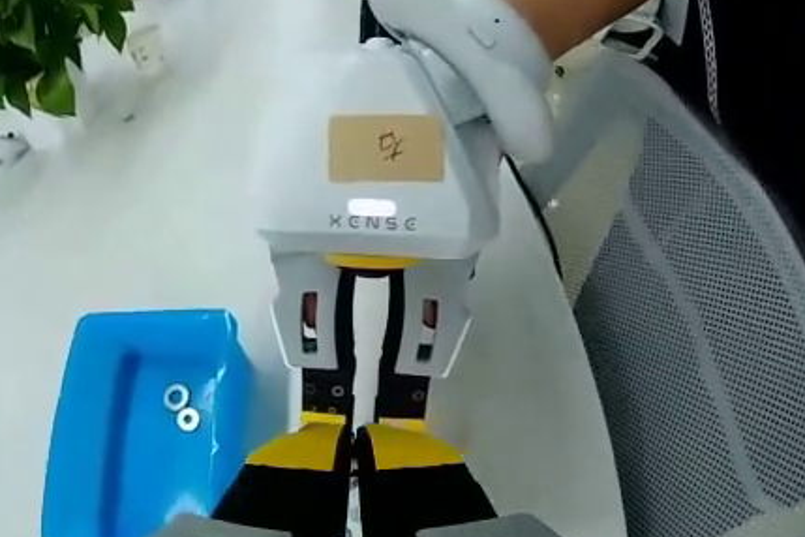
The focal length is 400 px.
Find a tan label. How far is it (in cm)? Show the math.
Location: (374, 149)
Edge pixels: (329, 148), (443, 148)
Apparent size = 443 - 329 = 114 px
Real size ≈ 2.5 cm
Depth = focal length × real size / apparent size = 400 × 2.5 / 114 = 8.8 cm
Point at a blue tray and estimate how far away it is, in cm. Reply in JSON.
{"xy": [124, 470], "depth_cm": 20.4}
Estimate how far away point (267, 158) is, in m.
0.091
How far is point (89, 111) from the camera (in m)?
0.542
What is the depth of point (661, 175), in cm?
24.0
